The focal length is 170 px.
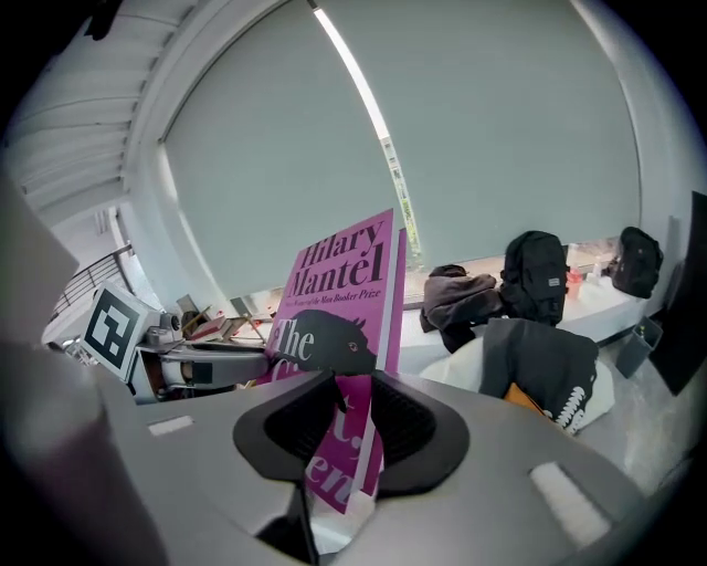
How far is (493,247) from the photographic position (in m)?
0.650

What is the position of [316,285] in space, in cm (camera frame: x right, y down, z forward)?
(-3.6, -0.1, 15.8)

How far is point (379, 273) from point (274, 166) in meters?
0.964

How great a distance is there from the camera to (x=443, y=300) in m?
0.729

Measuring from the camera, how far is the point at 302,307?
0.158m

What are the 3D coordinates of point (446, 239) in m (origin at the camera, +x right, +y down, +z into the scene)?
(0.430, -0.221, 0.705)

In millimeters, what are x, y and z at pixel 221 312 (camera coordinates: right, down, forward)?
(-1333, 254, 1418)

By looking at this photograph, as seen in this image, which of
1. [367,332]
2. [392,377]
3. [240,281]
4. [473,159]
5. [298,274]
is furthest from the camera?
[240,281]

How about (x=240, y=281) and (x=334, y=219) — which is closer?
(x=334, y=219)

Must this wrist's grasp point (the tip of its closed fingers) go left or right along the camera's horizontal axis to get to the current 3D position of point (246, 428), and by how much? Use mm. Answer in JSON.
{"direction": "left", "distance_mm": 30}

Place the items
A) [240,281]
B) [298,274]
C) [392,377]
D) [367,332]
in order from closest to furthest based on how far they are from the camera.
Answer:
[392,377], [367,332], [298,274], [240,281]

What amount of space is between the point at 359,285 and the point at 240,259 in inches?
51.99

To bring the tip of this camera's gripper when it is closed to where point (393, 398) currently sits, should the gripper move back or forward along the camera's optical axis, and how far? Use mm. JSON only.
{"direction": "back", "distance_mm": 29}

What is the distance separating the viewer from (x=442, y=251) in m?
0.739

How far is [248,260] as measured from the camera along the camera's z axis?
109.4cm

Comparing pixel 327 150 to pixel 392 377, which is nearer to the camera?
pixel 392 377

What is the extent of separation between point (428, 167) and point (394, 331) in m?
0.752

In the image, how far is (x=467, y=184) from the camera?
1.834 ft

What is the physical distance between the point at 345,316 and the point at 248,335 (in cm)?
161.8

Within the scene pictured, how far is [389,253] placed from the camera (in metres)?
0.130

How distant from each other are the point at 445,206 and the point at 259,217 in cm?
101.0

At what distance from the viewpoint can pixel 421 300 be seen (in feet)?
3.207

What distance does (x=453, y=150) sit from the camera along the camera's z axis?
51.0cm

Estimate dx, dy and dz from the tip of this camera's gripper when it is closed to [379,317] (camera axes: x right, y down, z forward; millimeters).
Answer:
(25, -31, 10)

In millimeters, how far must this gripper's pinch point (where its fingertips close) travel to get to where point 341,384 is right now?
17

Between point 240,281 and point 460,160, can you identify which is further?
point 240,281

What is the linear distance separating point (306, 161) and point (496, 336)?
111.9 centimetres
